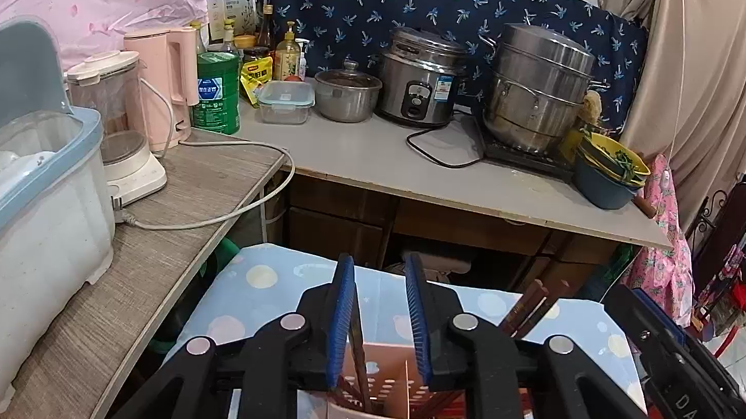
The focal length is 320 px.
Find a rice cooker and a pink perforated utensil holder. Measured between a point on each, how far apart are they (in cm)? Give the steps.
Rice cooker: pixel (422, 67), depth ≈ 79.9 cm
Pink perforated utensil holder: pixel (399, 394), depth ≈ 22.5 cm
Gap across the image ≈ 49.0 cm
Depth gap = 79.9 - 22.5 = 57.4 cm
Distance = sqrt(gap across the image^2 + depth gap^2) = sqrt(49.0^2 + 57.4^2) = 75.5 cm
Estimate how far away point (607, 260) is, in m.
0.79
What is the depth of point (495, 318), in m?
0.42
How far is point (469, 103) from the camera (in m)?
1.11
